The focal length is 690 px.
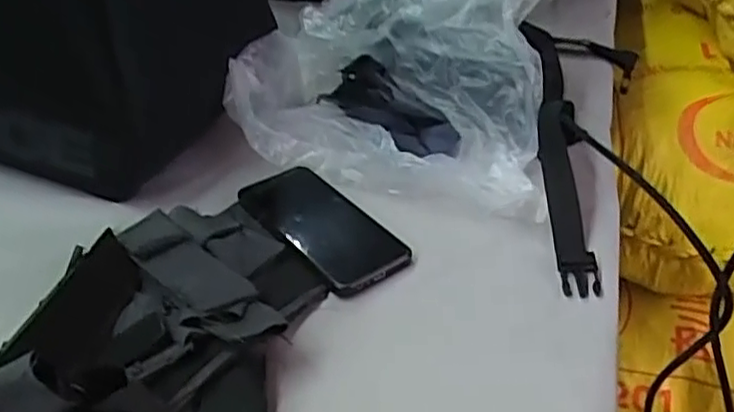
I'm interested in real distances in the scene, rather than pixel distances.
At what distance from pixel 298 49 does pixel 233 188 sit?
17.6cm

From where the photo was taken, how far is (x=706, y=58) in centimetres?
97.1

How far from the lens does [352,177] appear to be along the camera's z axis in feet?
2.11

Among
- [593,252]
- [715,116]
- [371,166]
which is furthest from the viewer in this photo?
[715,116]

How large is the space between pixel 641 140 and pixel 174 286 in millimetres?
631

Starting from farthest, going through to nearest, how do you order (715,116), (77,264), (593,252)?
1. (715,116)
2. (593,252)
3. (77,264)

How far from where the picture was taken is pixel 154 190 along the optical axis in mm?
645

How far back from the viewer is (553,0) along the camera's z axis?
2.928 feet

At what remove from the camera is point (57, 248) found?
543mm

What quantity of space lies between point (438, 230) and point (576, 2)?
49.4 cm

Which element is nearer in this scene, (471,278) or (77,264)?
(77,264)

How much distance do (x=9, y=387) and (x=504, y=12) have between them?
0.50m

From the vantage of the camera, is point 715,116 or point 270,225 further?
point 715,116

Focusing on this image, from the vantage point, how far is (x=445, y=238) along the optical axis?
1.926ft

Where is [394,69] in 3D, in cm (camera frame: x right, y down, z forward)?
(2.8, -13.8, 69.2)

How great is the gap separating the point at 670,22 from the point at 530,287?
0.69 m

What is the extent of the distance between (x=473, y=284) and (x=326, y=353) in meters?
0.14

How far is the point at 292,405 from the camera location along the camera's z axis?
46.0 cm

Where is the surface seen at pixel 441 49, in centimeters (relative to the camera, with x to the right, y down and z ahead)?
(7.2, -15.1, 66.1)

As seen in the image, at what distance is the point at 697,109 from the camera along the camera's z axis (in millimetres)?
853

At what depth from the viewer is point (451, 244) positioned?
58.3 cm

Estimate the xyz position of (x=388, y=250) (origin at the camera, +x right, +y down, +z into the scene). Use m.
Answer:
(0.018, 0.036, 0.559)

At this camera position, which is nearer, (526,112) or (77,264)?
(77,264)
